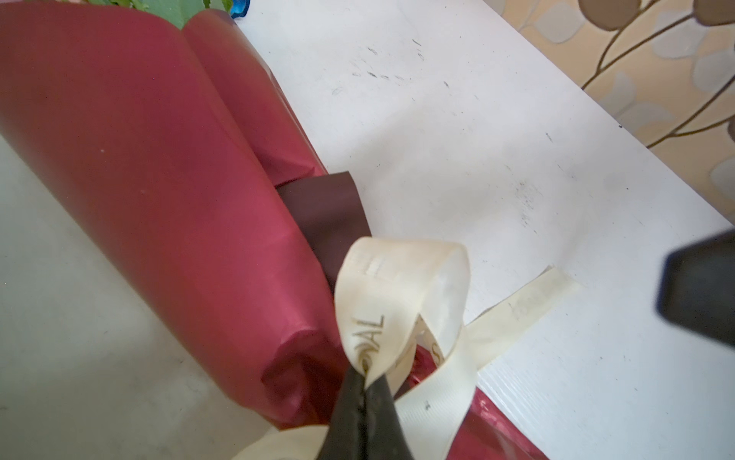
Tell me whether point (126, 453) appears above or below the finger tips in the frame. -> In the frame, point (126, 453) is below the finger tips.
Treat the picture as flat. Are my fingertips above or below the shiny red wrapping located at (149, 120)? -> In the picture, the fingertips are below the shiny red wrapping located at (149, 120).
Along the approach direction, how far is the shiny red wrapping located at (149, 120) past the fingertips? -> Around 3.4 centimeters forward.
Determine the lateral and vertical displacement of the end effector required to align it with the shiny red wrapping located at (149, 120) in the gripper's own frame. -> It's 7.3 centimeters to the left and 7.9 centimeters up.
